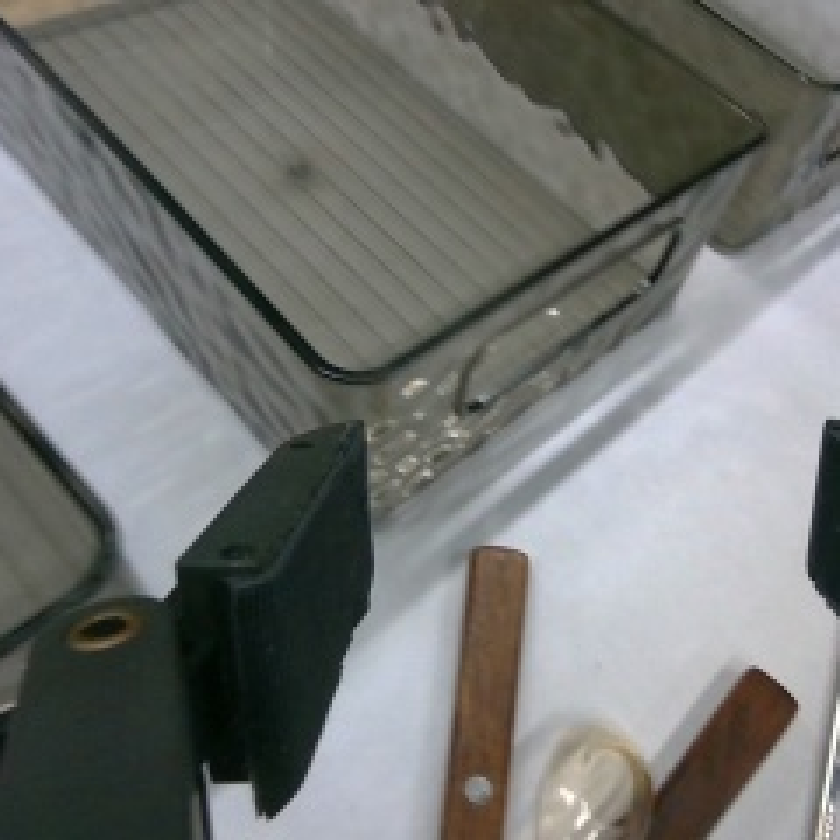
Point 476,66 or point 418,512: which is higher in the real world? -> point 476,66
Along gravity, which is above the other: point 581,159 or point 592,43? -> point 592,43
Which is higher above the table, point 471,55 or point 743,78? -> point 743,78
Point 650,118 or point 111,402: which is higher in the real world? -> point 650,118
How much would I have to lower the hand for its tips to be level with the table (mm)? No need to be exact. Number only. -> 105
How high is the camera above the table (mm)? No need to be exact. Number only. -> 201
